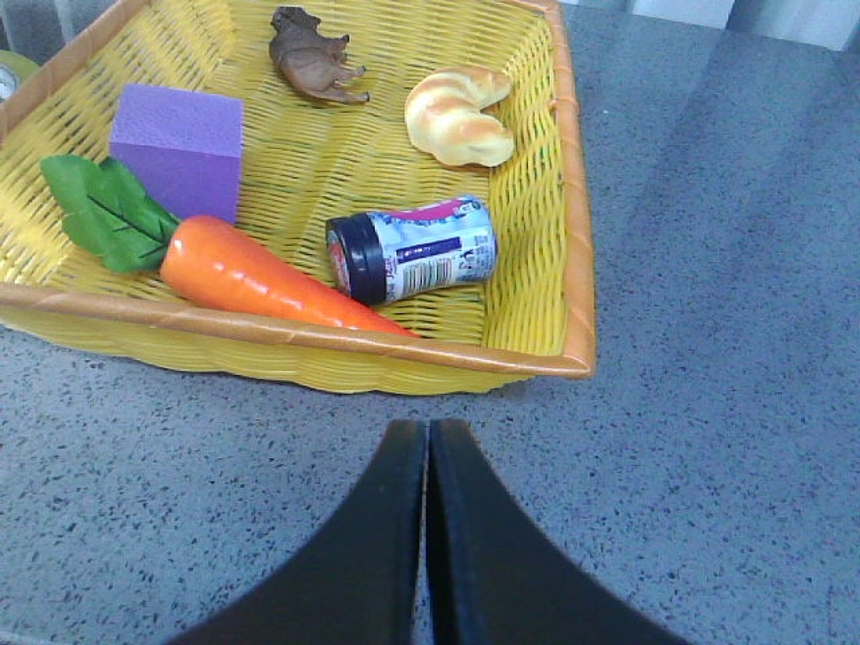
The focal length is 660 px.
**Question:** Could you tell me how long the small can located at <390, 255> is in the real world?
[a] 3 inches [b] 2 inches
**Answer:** [a] 3 inches

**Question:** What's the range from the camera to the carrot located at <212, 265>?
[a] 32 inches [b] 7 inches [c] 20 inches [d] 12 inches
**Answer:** [d] 12 inches

